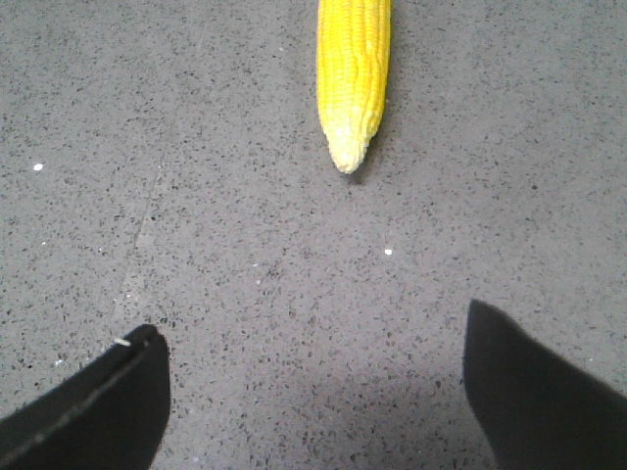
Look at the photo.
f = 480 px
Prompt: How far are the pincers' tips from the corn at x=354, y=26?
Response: It measures 251 mm.

